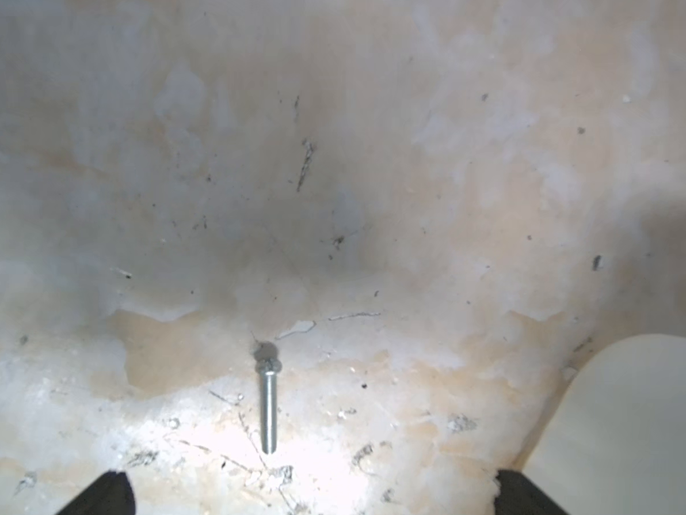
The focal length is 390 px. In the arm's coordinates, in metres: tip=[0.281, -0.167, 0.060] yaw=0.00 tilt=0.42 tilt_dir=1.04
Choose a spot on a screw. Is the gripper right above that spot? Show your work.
Screw: pixel (270, 366)
Spot straight below the gripper: (291, 399)
Gap right in the picture ≈ -0.009 m
Gap up in the picture ≈ 0.014 m
Picture right, in the arm's axes = (cos(yaw), sin(yaw)) = (cos(0.00), sin(0.00)) = (1.000, 0.000)
Picture up, in the arm's axes = (-sin(yaw), cos(yaw)) = (0.000, 1.000)
Move = gap right * picture right + gap up * picture up = -0.009 * (1.000, 0.000) + 0.014 * (0.000, 1.000) = (-0.009, 0.014) m
Target = tip + move = (0.281, -0.167) + (-0.009, 0.014) = (0.272, -0.153) m
Length of the move = sqrt((-0.009)^2 + 0.014^2) = 0.017 m
Lined up (within 0.02 m)? 0.017 < 0.02, so yes
